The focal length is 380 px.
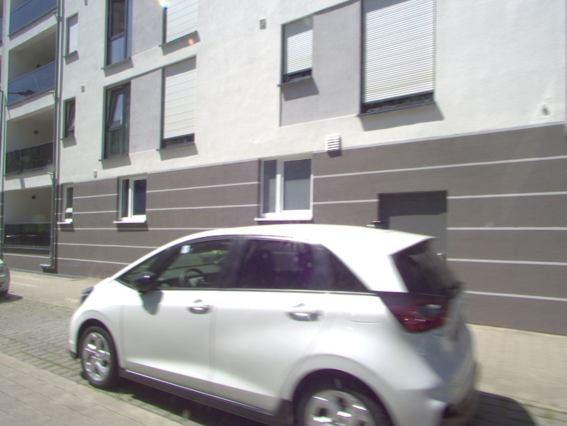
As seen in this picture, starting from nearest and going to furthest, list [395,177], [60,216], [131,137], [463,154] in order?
[463,154] < [395,177] < [131,137] < [60,216]

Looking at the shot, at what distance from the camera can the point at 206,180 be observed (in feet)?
31.2

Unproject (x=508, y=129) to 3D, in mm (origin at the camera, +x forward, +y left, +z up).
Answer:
(5981, -3540, 1259)

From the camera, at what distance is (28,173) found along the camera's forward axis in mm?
14732

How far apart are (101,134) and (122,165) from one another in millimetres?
1592

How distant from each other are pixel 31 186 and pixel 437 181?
14.8m

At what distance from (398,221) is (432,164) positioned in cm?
112

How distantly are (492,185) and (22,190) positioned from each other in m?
17.8

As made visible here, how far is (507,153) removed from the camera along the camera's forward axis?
5963 millimetres

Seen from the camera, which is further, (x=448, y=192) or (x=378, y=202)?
(x=378, y=202)

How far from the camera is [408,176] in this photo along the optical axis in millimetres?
6783

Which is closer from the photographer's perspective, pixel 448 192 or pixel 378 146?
pixel 448 192

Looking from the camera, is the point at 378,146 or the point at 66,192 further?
the point at 66,192

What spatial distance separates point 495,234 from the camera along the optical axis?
6003 millimetres

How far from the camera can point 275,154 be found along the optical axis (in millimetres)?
8391

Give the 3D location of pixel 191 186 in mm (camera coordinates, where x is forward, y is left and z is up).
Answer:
(9786, 2388, 647)

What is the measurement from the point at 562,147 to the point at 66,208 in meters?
14.1

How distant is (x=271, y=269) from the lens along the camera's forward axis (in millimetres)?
2968

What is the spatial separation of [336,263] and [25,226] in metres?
18.0

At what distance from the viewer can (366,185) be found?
7193 millimetres

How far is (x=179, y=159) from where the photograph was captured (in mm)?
10081

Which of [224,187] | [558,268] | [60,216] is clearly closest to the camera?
[558,268]

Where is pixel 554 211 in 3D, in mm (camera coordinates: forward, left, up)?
(5604, -4029, 19)
